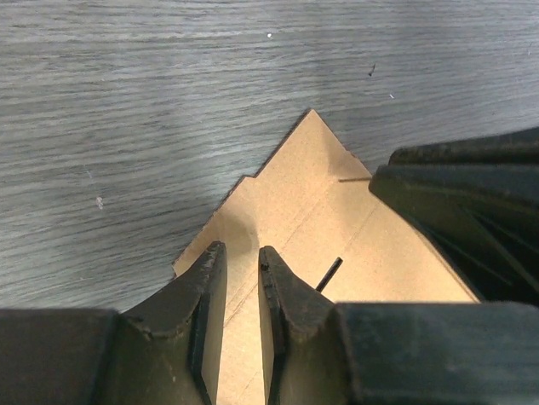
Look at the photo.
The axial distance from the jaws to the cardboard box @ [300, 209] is 0.023 m.
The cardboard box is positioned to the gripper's right.
